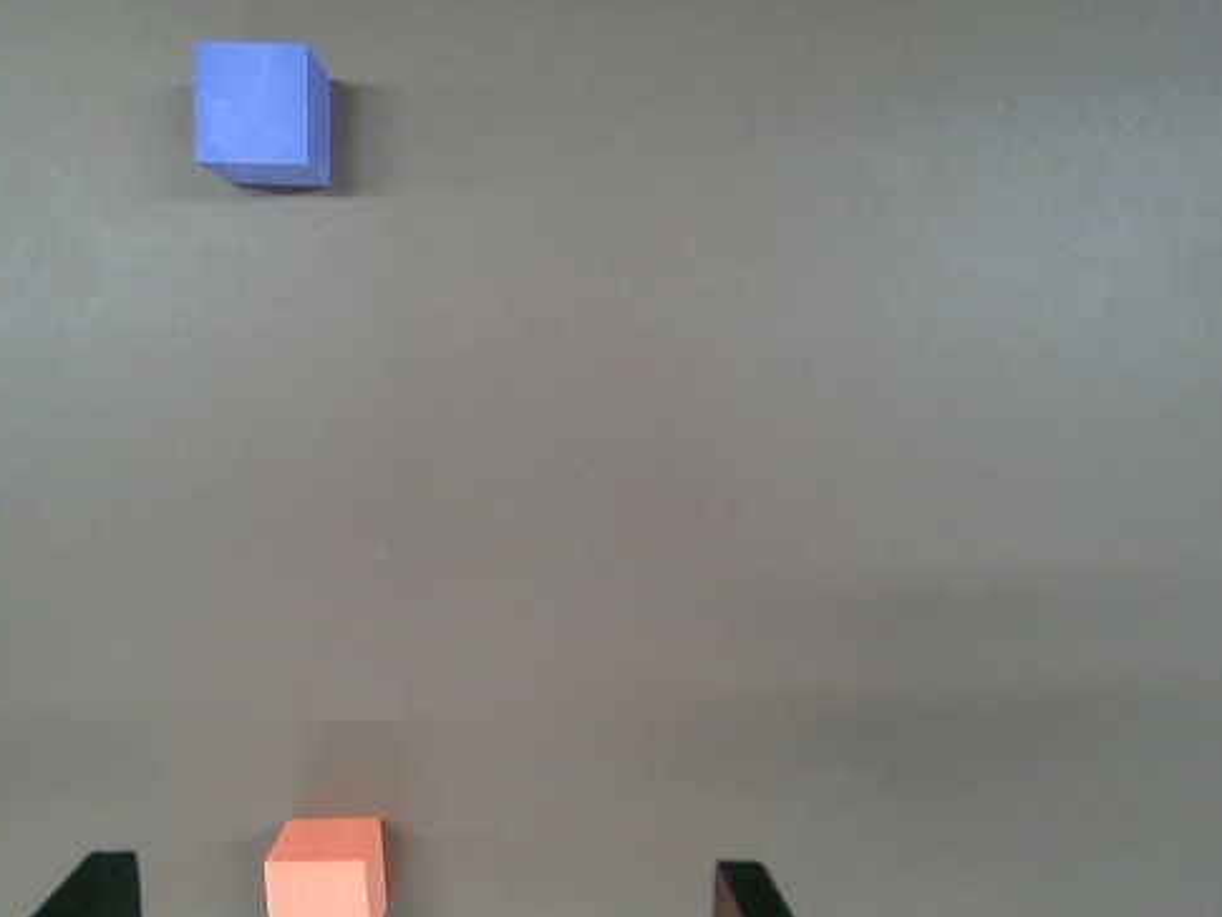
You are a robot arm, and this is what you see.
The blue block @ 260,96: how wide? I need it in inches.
2.8
